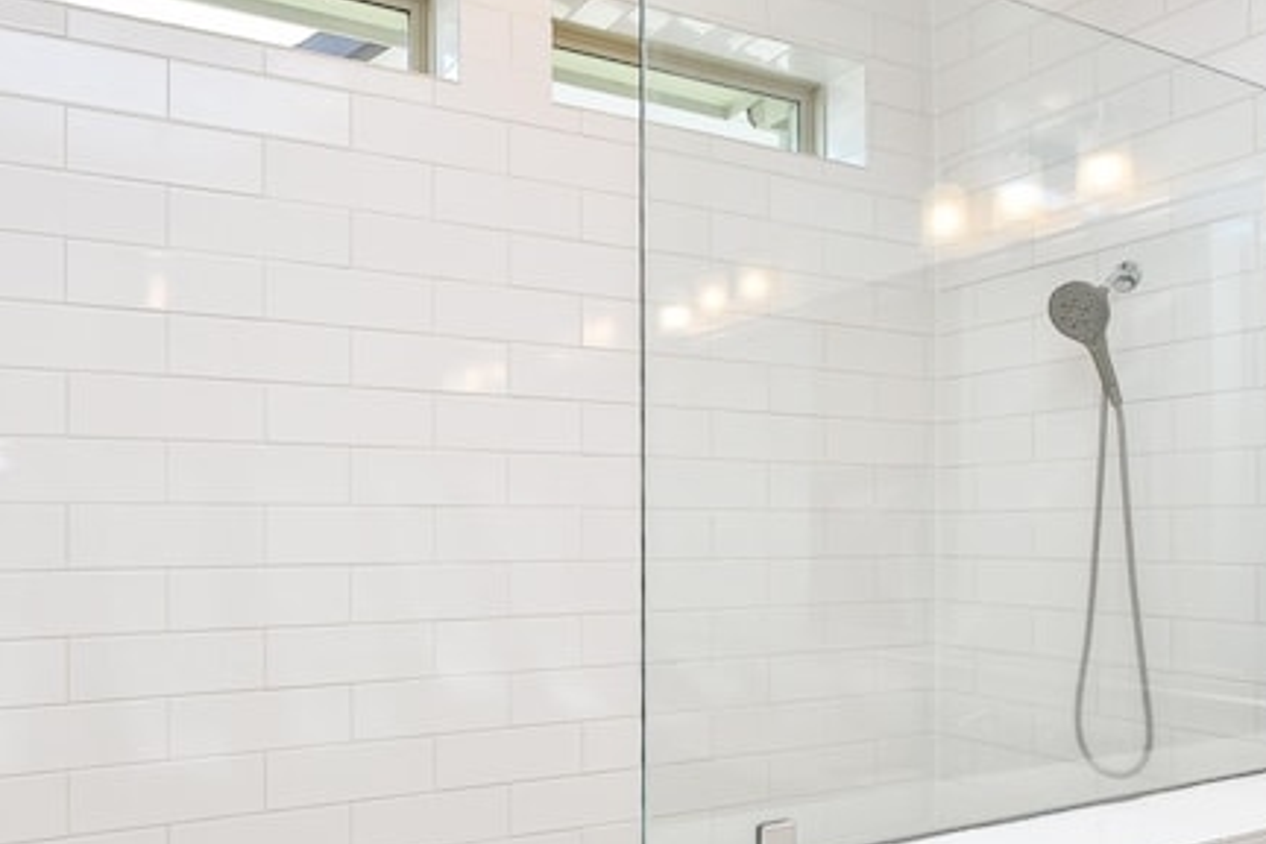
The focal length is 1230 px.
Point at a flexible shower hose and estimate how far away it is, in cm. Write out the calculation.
Position in the image: (1129, 587)
Opposite edges: (1103, 394), (1115, 778)
Apparent span = √((1115 − 1103)² + (778 − 394)²) = 384 px
Real span ≈ 63.0 cm
Distance from the camera = focal length × real span / apparent span = 1230 × 63.0 / 384 = 201.8 cm
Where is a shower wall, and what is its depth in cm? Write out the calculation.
Position in the image: (1194, 408)
Opposite edges: (1118, 39), (1188, 778)
Apparent span = √((1188 − 1118)² + (778 − 39)²) = 742 px
Real span ≈ 124.9 cm
Distance from the camera = focal length × real span / apparent span = 1230 × 124.9 / 742 = 207.0 cm
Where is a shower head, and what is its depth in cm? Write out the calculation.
Position in the image: (1088, 326)
Opposite edges: (1068, 282), (1118, 405)
Apparent span = √((1118 − 1068)² + (405 − 282)²) = 133 px
Real span ≈ 21.8 cm
Distance from the camera = focal length × real span / apparent span = 1230 × 21.8 / 133 = 201.6 cm
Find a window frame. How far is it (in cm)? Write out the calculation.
Position in the image: (704, 74)
Opposite edges: (555, 24), (822, 115)
Apparent span = √((822 − 555)² + (115 − 24)²) = 282 px
Real span ≈ 41.2 cm
Distance from the camera = focal length × real span / apparent span = 1230 × 41.2 / 282 = 179.7 cm
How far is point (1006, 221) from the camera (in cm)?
196.3
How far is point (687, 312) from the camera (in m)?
1.687
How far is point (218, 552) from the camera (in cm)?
225.5
